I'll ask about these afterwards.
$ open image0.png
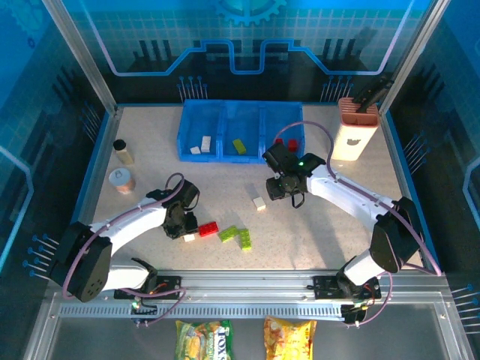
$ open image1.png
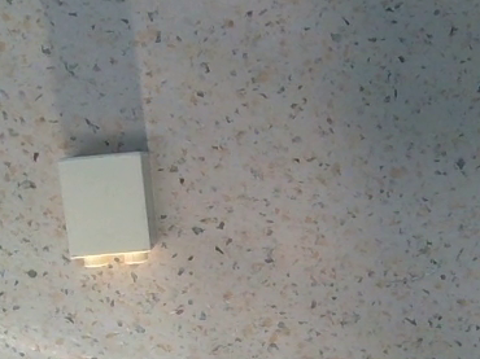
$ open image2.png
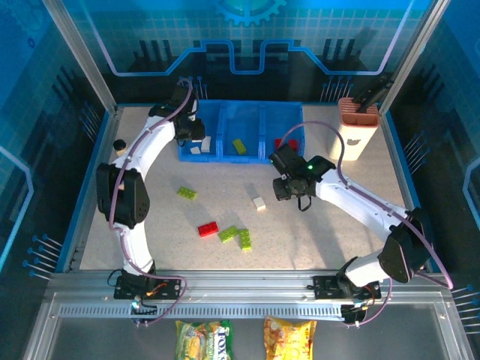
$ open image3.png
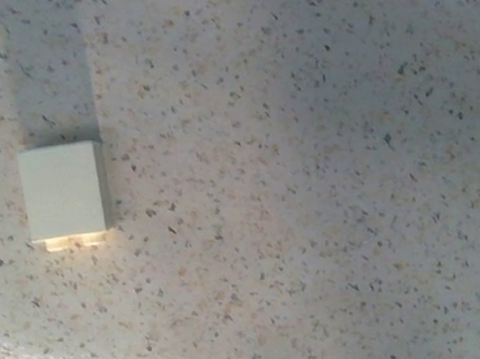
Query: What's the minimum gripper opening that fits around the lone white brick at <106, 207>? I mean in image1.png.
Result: 3 cm.
